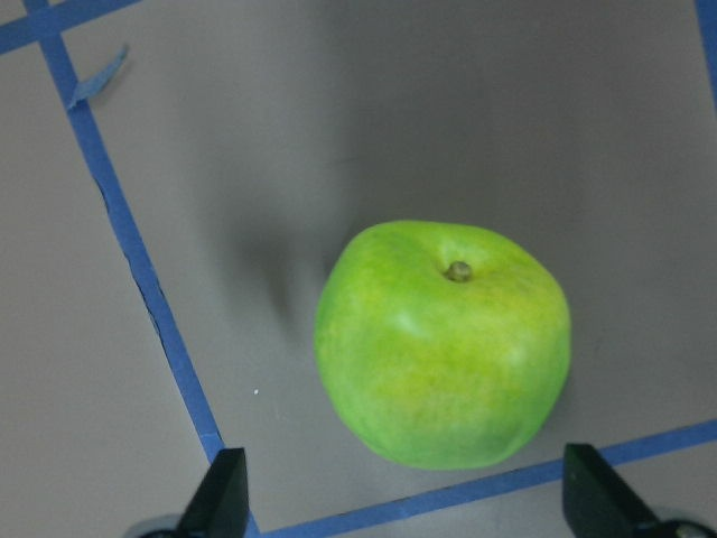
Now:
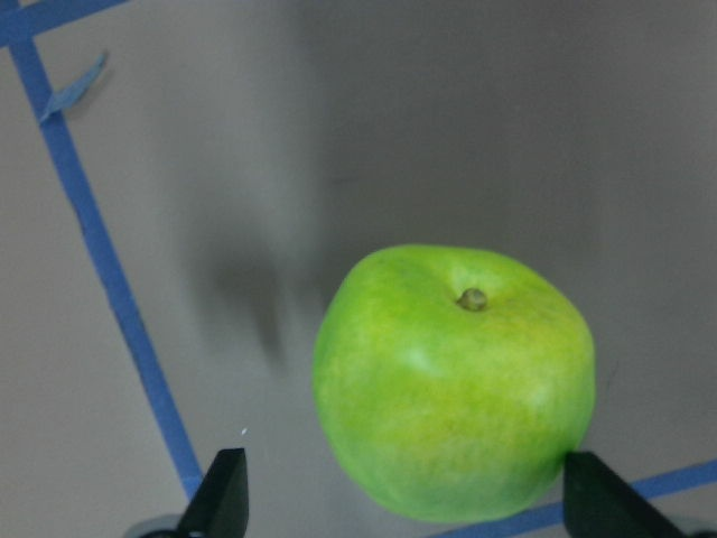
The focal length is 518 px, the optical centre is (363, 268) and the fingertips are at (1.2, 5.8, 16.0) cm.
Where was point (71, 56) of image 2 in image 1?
[95, 50]
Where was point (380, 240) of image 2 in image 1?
[381, 216]
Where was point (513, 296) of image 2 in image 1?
[496, 268]
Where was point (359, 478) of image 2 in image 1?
[354, 427]
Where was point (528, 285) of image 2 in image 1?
[511, 258]
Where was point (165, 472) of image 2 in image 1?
[185, 428]
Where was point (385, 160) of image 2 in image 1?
[384, 142]
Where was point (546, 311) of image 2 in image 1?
[524, 282]
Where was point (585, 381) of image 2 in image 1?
[558, 346]
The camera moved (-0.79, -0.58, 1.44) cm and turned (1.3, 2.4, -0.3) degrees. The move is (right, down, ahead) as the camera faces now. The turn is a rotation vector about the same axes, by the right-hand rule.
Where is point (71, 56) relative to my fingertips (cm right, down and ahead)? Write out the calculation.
Match in image 1: (95, 50)
Lens distortion: small
Without the rotation = (95, 50) rotated by (-1.3, -2.4, 0.3) degrees = (71, 57)
Shift in y = 57 - 56 = 1 px, too small to triangulate
Depth ≈ 16.9 cm
Right of the camera = (x - centre x) × depth / focal length = (71 - 363) × 16.9 / 518 = -9.5 cm
Down from the camera = (y - centre y) × depth / focal length = (56 - 268) × 16.9 / 518 = -6.9 cm
From the fingertips = (right, down, depth) - fingertips = (-9.5, -6.9, 16.9) - (1.2, 5.8, 16.0) = (-10.7, -12.7, 0.9) cm
If I closed now, would that point be between the fingertips? no
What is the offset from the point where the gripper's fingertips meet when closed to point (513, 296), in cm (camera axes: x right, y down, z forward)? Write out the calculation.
Match in image 1: (496, 268)
Lens distortion: small
Without the rotation = (496, 268) rotated by (-1.3, -2.4, 0.3) degrees = (473, 280)
Shift in x = 473 - 513 = -40 px
Pixels from centre = 473 - 363 = 110 px
Depth = (focal length × move right - pixels from centre × move ahead) / shift = (518 × (-0.79) - 110 × 1.44) / (-40) = (-409.22 - 158.4) / (-40) = -567.62 / (-40) = 14.2 cm
Right of the camera = (x - centre x) × depth / focal length = (513 - 363) × 14.2 / 518 = 4.1 cm
Down from the camera = (y - centre y) × depth / focal length = (296 - 268) × 14.2 / 518 = 0.8 cm
From the fingertips = (right, down, depth) - fingertips = (4.1, 0.8, 14.2) - (1.2, 5.8, 16.0) = (2.9, -5.0, -1.8) cm
If I closed now, would that point be between the fingertips? no
